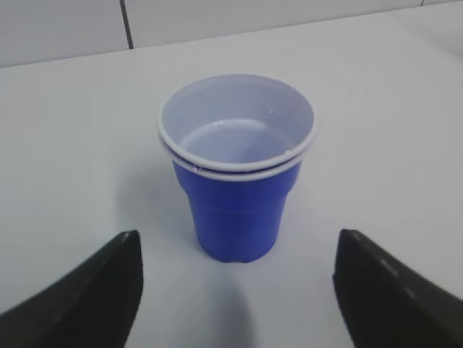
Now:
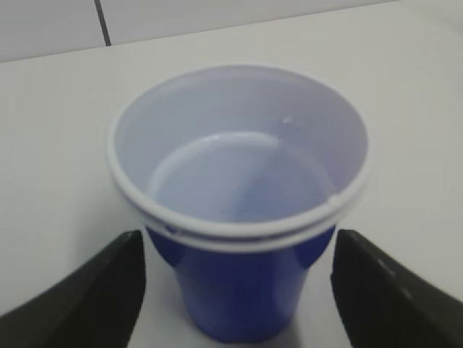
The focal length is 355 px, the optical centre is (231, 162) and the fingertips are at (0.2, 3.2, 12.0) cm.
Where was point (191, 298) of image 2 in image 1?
[202, 222]
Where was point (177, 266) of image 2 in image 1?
[195, 196]
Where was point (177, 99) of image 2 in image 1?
[197, 96]
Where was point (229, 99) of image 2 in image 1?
[232, 97]
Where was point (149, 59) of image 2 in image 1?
[166, 61]
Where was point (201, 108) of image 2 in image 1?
[213, 102]
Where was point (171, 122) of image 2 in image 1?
[193, 112]
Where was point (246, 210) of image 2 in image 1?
[240, 161]
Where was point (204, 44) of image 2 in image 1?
[212, 49]
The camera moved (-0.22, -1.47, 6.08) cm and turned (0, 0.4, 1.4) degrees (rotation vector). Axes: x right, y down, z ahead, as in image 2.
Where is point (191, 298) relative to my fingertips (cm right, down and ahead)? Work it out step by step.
Same point in image 1: (202, 222)
Lens distortion: small
Corrected for the turn = (202, 222) rotated by (0, -0.4, -1.4) degrees = (201, 223)
Disparity in y = 223 − 298 = -75 px
Pixels from centre = 223 − 162 = 61 px
Depth = (focal length × move down − pixels from centre × move ahead) / disparity = (355 × (-1.47) − 61 × 6.08) / (-75) = (-521.85 − 370.88) / (-75) = -892.73 / (-75) = 11.9 cm
Right of the camera = (x − centre x) × depth / focal length = (191 − 231) × 11.9 / 355 = -1.3 cm
Down from the camera = (y − centre y) × depth / focal length = (298 − 162) × 11.9 / 355 = 4.6 cm
Offset = (right, down, depth) − fingertips = (-1.3, 4.6, 11.9) − (0.2, 3.2, 12.0) = (-1.5, 1.4, -0.1) cm
Between the fingers? maybe
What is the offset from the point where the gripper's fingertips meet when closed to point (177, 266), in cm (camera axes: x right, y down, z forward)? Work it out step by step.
Same point in image 1: (195, 196)
Lens distortion: small
Corrected for the turn = (195, 196) rotated by (0, -0.4, -1.4) degrees = (193, 197)
Disparity in y = 197 − 266 = -69 px
Pixels from centre = 197 − 162 = 35 px
Depth = (focal length × move down − pixels from centre × move ahead) / disparity = (355 × (-1.47) − 35 × 6.08) / (-69) = (-521.85 − 212.8) / (-69) = -734.65 / (-69) = 10.6 cm
Right of the camera = (x − centre x) × depth / focal length = (177 − 231) × 10.6 / 355 = -1.6 cm
Down from the camera = (y − centre y) × depth / focal length = (266 − 162) × 10.6 / 355 = 3.1 cm
Offset = (right, down, depth) − fingertips = (-1.6, 3.1, 10.6) − (0.2, 3.2, 12.0) = (-1.8, -0.1, -1.4) cm
Between the fingers? yes
